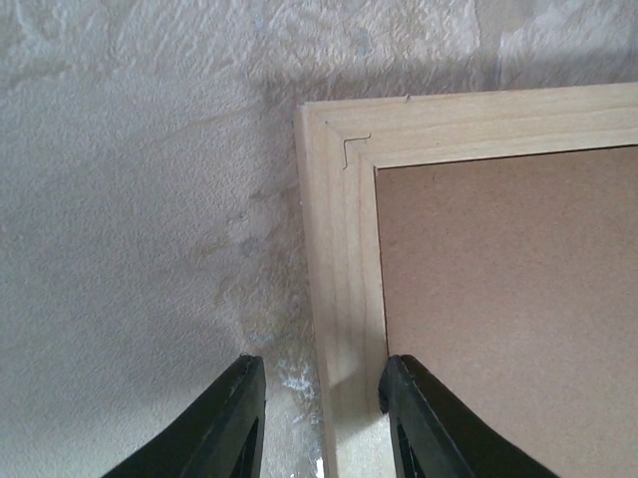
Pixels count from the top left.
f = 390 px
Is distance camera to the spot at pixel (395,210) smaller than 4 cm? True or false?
false

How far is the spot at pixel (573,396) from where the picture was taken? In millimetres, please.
Estimated at 115 mm.

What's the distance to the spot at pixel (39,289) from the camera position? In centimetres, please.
Depth: 9.3 cm.

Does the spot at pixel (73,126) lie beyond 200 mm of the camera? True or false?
false

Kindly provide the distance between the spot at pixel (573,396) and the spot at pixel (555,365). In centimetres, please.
Around 1.2 cm.

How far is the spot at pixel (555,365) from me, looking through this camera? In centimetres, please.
Estimated at 11.3 cm.

